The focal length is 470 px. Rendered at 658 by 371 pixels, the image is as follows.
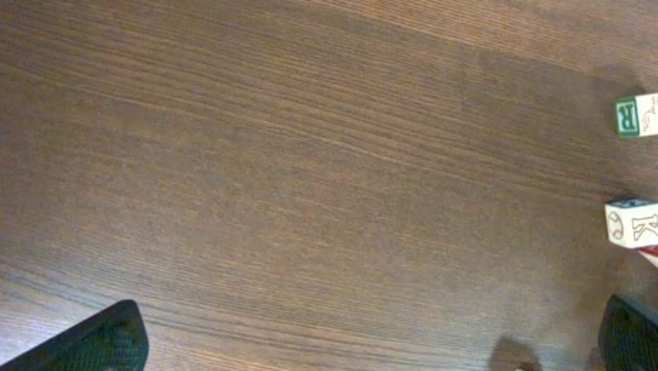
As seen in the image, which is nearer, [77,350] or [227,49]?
[77,350]

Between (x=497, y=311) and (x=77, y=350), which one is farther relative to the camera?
(x=497, y=311)

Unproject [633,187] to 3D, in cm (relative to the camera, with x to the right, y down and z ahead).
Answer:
(24.7, 0.2, 35.2)

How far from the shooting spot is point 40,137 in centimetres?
36.9

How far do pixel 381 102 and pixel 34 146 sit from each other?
0.264 m

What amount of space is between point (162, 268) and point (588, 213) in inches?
13.34

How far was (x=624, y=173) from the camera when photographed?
351 mm

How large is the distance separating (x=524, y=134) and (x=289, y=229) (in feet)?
0.655

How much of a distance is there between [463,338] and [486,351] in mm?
22

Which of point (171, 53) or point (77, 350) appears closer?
point (77, 350)

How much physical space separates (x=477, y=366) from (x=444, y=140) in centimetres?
18.3

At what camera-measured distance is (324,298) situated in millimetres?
370

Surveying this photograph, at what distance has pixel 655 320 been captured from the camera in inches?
2.96

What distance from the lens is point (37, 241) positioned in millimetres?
375

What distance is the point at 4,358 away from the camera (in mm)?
383

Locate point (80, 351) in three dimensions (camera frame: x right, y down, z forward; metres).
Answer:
(-0.040, 0.027, 0.081)

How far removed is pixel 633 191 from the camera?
0.352m

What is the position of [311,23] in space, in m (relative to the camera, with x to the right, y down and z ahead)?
(-0.013, -0.125, 0.354)

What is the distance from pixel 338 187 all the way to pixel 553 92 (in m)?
0.187

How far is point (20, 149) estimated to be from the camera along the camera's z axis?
37.1 centimetres

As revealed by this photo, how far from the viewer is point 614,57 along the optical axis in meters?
0.345
